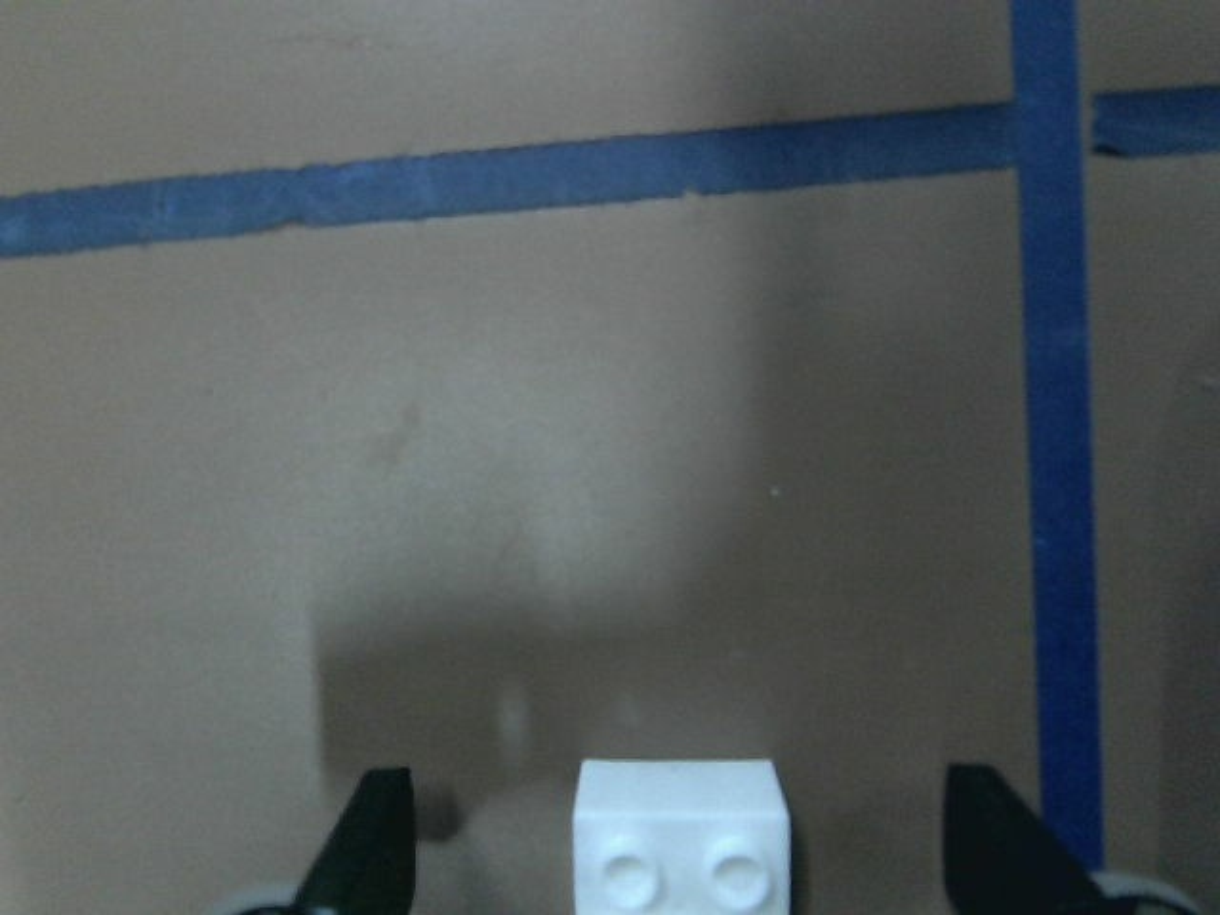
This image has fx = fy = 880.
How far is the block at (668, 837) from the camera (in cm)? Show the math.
Physical span: about 3.3 cm
Opposite edges: (574, 837), (788, 837)
Apparent span = 788 - 574 = 214 px
Distance = focal length * physical span / apparent span = 880 * 3.3 / 214 = 13.6 cm
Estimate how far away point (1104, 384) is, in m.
0.14
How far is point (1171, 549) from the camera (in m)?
0.15
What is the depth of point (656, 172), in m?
0.14
